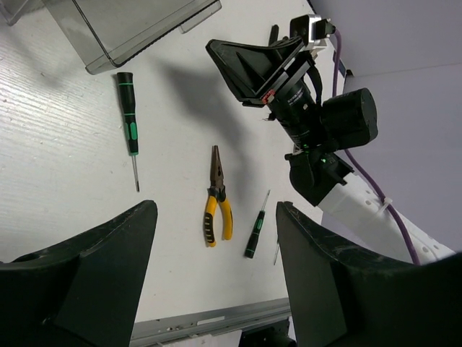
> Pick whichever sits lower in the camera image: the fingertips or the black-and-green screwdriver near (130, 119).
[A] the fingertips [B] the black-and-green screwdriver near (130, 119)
A
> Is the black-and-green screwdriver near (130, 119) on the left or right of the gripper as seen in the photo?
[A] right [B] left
B
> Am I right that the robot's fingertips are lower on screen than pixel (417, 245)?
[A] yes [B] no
B
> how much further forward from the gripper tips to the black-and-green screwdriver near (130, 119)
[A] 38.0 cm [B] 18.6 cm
B
